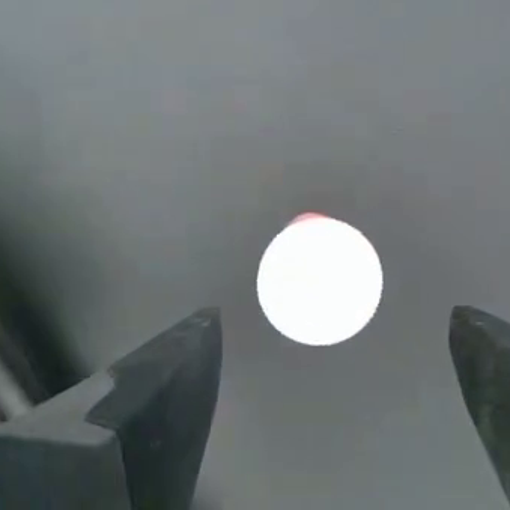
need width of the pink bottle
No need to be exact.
About 27 millimeters
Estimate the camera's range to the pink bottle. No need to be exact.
About 103 millimeters
